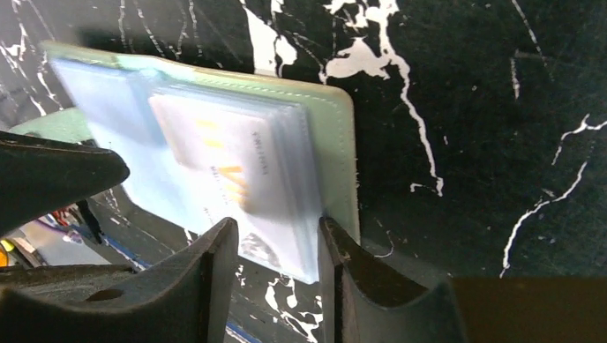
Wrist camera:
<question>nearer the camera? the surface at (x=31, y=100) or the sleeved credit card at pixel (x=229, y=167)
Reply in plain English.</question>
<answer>When the surface at (x=31, y=100) and the sleeved credit card at pixel (x=229, y=167) are compared by distance to the camera, the closer is the sleeved credit card at pixel (x=229, y=167).</answer>
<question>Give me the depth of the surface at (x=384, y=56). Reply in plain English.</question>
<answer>Measured from the camera, the surface at (x=384, y=56) is 4 in away.</answer>
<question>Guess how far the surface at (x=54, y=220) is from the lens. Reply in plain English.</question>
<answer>The range from the camera to the surface at (x=54, y=220) is 17 in.</answer>
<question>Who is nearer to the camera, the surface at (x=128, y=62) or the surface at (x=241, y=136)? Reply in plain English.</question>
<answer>The surface at (x=128, y=62) and the surface at (x=241, y=136) differ in depth, and the closer of them is the surface at (x=241, y=136).</answer>
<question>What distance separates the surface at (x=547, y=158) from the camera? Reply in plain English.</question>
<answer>The distance from the camera to the surface at (x=547, y=158) is 4 in.</answer>
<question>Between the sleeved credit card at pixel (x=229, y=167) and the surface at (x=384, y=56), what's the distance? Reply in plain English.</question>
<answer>Straight-line distance, the sleeved credit card at pixel (x=229, y=167) to the surface at (x=384, y=56): 3 in.</answer>
